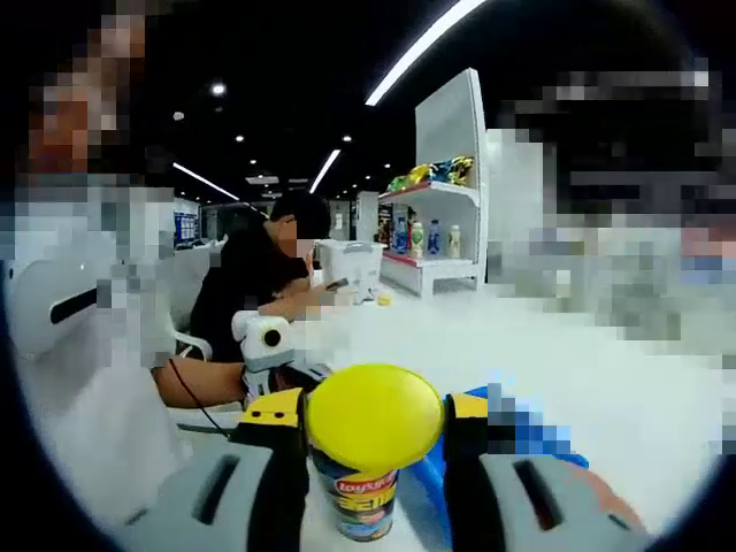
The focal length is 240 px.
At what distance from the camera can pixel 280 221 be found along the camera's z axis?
0.921 metres

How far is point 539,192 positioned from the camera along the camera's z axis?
2.714m

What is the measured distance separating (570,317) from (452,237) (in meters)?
0.719

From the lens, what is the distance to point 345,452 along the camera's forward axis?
74 millimetres

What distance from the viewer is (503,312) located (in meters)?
0.910

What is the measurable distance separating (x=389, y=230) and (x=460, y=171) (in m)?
0.565

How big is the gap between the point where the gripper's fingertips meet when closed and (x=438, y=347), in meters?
0.548

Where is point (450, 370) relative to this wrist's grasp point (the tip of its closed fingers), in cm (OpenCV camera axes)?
(14.8, 15.7, 39.0)

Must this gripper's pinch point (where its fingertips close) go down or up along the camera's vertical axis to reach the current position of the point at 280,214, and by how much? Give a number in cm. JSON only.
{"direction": "up", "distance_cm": 32.3}

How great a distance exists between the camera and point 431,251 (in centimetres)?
144.8

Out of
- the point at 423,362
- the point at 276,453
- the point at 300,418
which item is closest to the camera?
the point at 276,453

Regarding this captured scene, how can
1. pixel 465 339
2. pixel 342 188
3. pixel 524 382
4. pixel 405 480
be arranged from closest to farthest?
pixel 405 480, pixel 524 382, pixel 465 339, pixel 342 188

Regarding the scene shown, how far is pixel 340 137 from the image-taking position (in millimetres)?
3767

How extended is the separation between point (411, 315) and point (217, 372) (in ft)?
2.279

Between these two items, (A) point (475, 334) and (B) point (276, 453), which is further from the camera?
(A) point (475, 334)

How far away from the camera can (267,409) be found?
0.259 ft

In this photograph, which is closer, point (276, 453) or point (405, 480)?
point (276, 453)

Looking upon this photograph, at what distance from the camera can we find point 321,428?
0.082 meters

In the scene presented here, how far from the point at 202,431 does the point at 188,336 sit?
0.579 meters

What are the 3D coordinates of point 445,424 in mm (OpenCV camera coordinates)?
(26, 60, 84)

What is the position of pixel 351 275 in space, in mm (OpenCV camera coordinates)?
(-138, -16, 1133)

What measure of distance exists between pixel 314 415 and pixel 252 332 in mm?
233

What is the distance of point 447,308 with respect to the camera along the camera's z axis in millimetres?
970

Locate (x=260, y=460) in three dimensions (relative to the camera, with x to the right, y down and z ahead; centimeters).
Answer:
(-3.5, 5.2, 4.9)

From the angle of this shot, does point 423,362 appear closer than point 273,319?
No

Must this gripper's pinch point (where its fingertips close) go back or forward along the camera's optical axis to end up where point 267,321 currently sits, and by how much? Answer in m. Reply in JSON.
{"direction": "forward", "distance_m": 0.164}

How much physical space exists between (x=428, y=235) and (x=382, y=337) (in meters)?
0.931
